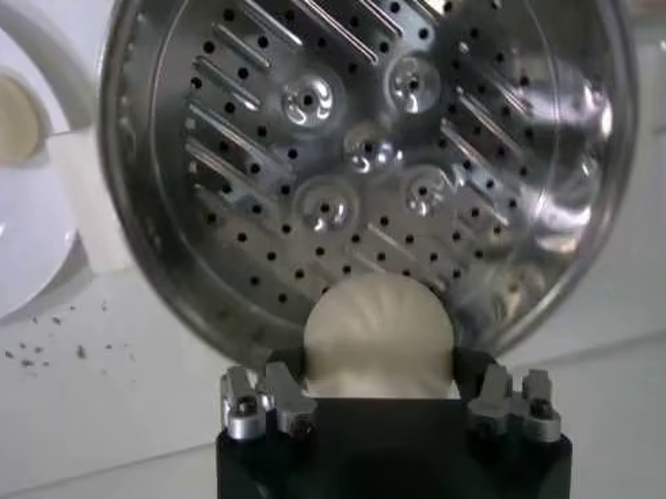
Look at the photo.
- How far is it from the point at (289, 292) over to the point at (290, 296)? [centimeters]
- Approximately 0.3 centimeters.
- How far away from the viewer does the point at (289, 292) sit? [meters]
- 0.340 meters.
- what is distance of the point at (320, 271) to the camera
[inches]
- Close to 13.3 inches.
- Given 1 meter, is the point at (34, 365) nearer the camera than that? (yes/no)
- Yes.
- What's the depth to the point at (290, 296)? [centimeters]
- The depth is 34.1 centimeters.
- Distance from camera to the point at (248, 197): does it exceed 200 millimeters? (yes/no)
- Yes.
